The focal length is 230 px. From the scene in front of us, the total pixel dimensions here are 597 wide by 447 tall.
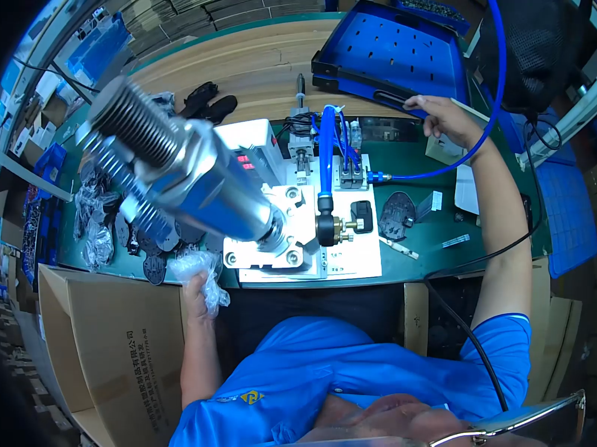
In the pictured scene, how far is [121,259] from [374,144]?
0.853 metres

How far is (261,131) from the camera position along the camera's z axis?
1.137 feet

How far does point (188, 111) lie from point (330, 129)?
0.622m

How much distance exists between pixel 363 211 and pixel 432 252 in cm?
19.5

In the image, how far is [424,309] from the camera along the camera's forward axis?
542 mm

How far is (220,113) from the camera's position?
1.957ft

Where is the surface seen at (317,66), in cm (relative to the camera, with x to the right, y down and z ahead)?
(3.5, -39.0, 47.3)

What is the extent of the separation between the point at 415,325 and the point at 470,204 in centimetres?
33.2

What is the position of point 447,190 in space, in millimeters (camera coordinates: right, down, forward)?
(352, -80, 458)

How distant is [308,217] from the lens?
165mm

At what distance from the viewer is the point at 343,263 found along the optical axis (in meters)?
0.449

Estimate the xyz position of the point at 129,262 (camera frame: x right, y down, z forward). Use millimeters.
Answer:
(-540, 122, 571)

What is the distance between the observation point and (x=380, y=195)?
49.8 centimetres

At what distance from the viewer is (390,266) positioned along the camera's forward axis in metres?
0.473

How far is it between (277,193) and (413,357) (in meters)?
0.294

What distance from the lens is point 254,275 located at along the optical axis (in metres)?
0.482

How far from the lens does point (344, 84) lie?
50.1 cm
